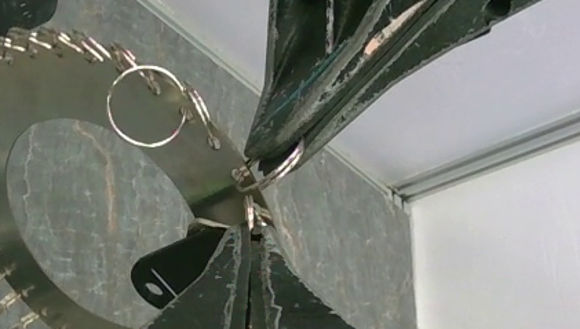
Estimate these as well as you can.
1. How much larger is the depth of the surface at column 372, row 198 than that of the surface at column 361, row 68?
Roughly 30.6 inches.
2. The surface at column 163, row 87 vs the surface at column 99, row 175: is the first one farther from the camera?
no
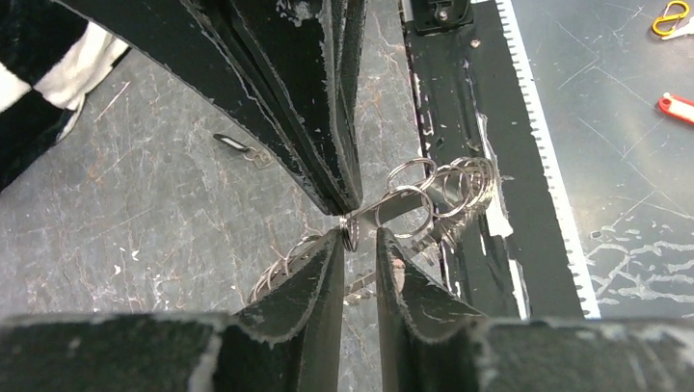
3. How much larger is the depth of the surface at column 492, row 137 than that of the surface at column 293, row 287?
Roughly 13.2 inches.
4. The surface at column 173, row 249 vs the surface at column 413, row 285: is the first one farther from the camera?
yes
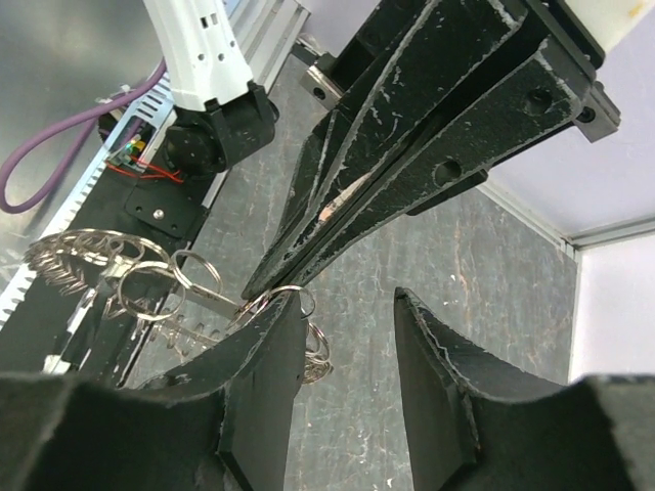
5. How much larger is the depth of the surface at column 210, row 87 than that of the surface at column 241, row 331?
Roughly 11.1 inches.
6. The surface at column 328, row 56 vs the surface at column 652, row 284: is the first one farther from the camera?
no
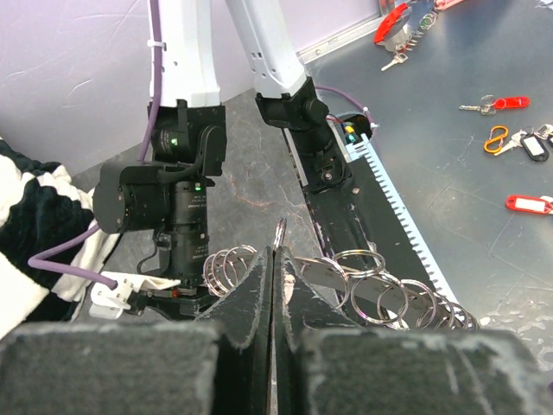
7. How much larger is the depth of the surface at column 131, row 117 than that of the surface at column 166, row 23?
Roughly 20.6 inches.
8. The surface at column 498, row 175 vs the surface at column 307, row 24: is the first one farther from the camera?
no
